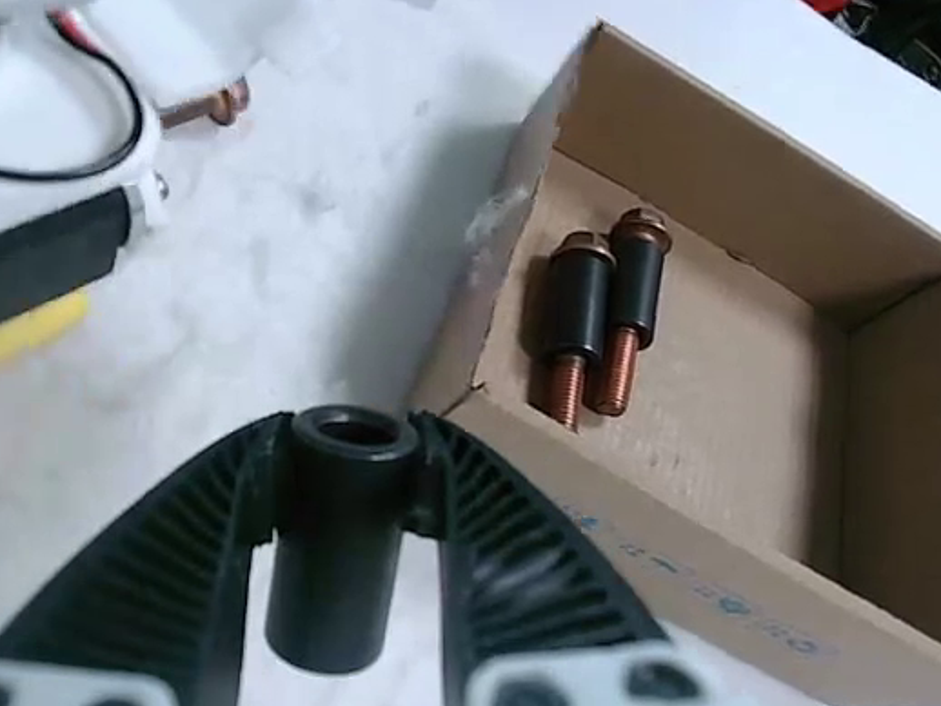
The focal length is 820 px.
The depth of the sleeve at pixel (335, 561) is 122mm.
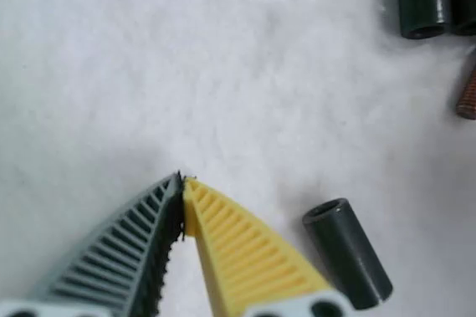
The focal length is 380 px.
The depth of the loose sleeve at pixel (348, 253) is 128mm.
